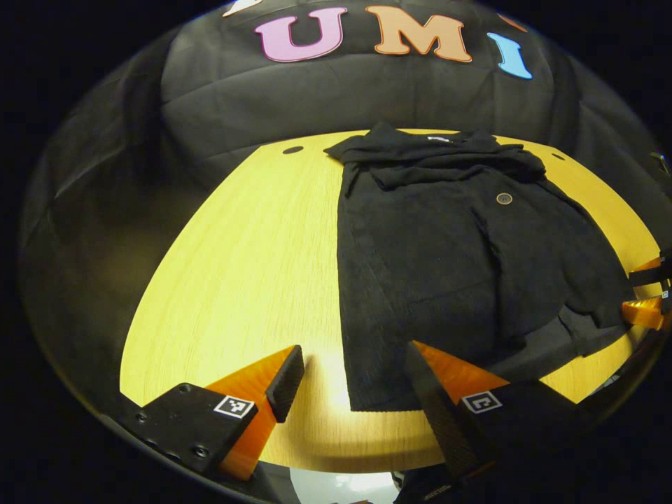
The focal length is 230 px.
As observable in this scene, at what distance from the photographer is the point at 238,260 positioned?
224mm

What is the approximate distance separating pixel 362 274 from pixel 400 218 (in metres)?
0.090

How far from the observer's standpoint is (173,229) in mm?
624

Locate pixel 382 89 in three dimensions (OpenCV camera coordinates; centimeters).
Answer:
(13.3, -57.9, 50.3)

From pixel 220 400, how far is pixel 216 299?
14.5 cm

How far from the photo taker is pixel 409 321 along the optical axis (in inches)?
5.66

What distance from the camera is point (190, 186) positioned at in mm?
702

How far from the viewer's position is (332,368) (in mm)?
134

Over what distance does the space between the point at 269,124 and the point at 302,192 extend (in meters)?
0.503

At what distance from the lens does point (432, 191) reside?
9.78 inches

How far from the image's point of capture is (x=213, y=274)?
215 mm

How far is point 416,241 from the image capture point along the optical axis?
0.648 ft

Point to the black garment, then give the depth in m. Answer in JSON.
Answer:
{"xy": [449, 252], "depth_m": 0.180}

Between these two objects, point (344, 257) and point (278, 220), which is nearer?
point (344, 257)

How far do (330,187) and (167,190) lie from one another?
2.201ft

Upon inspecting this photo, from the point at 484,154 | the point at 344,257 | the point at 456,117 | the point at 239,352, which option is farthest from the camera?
the point at 456,117

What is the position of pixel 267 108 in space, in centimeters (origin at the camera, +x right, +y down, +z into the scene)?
(-23.0, -52.4, 55.2)

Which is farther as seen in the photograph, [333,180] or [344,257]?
[333,180]
